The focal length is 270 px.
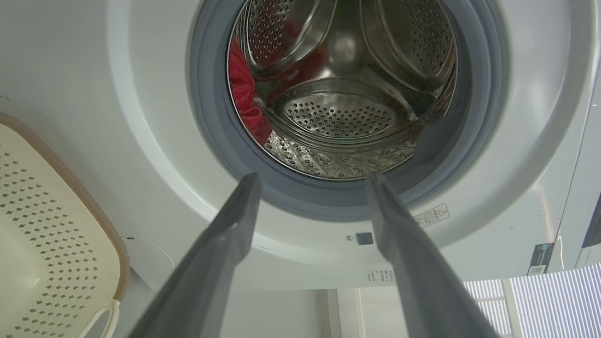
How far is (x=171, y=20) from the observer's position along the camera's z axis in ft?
0.949

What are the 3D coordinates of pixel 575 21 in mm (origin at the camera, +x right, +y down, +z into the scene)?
(241, -130, 210)

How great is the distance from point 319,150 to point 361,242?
389mm

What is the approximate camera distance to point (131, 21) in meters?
0.293

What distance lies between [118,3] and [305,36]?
429 mm

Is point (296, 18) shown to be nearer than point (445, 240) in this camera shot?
No

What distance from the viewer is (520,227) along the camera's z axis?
0.325 metres

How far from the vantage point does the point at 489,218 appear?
32.8cm

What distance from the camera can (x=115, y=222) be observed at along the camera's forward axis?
0.464m

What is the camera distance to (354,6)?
1.871ft

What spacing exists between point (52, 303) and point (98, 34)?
377mm

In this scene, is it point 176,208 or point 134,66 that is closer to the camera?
point 134,66

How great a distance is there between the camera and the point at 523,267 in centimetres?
36.0

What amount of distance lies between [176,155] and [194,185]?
5.1cm

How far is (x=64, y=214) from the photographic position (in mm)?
386

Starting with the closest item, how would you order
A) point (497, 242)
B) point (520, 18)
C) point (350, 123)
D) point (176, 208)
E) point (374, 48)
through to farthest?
point (520, 18)
point (497, 242)
point (176, 208)
point (374, 48)
point (350, 123)

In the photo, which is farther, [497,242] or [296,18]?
[296,18]

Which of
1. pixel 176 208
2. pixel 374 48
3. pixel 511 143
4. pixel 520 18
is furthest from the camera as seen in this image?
pixel 374 48

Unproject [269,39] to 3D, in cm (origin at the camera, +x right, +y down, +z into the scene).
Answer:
(-7.6, -31.4, 65.7)

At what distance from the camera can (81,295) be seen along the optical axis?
393 millimetres

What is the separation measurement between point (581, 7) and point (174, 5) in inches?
14.89

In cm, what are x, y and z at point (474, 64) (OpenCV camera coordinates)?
(17.2, -10.4, 25.3)

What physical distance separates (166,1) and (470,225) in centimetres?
44.5
